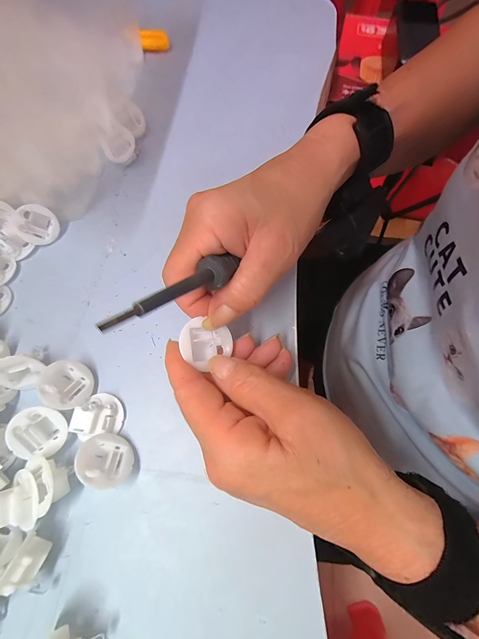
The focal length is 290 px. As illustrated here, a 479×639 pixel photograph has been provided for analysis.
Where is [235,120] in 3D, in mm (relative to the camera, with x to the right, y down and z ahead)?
(-5, -215, 314)

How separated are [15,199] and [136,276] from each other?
0.13 meters

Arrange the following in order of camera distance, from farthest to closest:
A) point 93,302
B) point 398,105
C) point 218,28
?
point 218,28 → point 93,302 → point 398,105

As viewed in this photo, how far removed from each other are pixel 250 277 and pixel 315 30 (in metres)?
0.41

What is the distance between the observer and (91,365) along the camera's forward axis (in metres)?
0.21

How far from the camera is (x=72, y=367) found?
0.20 meters

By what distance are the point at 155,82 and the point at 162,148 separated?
0.12 metres

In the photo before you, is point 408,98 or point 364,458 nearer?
point 364,458

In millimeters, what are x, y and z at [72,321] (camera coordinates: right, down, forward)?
(-132, 2, 230)

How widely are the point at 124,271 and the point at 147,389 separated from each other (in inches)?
4.15

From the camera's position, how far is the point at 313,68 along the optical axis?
34.2 centimetres

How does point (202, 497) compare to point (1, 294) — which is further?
point (1, 294)

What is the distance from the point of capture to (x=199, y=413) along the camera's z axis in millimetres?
138

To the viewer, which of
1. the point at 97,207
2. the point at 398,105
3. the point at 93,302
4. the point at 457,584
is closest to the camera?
the point at 457,584

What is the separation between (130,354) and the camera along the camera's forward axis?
0.22 meters

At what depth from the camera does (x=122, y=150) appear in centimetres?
28.0

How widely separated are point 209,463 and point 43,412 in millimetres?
124

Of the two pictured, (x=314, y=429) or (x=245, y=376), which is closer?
(x=314, y=429)

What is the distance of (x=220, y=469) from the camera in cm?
12.3

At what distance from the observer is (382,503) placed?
11.8cm

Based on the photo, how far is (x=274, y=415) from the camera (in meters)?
0.13

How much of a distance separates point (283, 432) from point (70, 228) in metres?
0.26

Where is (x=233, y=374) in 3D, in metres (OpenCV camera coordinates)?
(-0.003, 0.029, 0.151)
